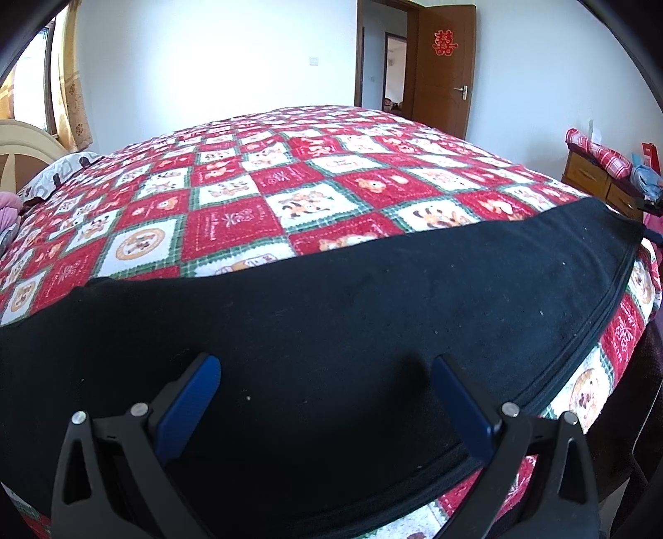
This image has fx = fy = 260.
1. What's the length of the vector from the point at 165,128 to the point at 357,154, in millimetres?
2099
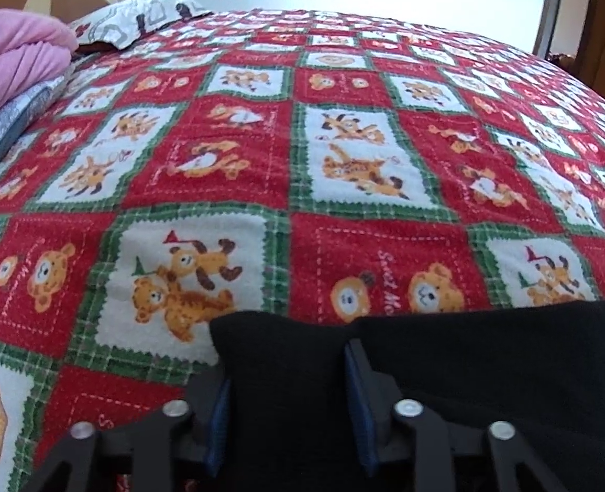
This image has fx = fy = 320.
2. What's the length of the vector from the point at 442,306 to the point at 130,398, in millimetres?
128
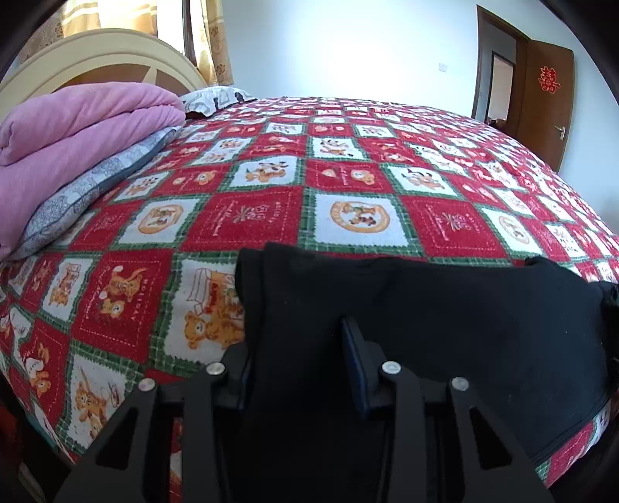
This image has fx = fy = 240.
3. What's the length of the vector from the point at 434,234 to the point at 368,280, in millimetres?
102
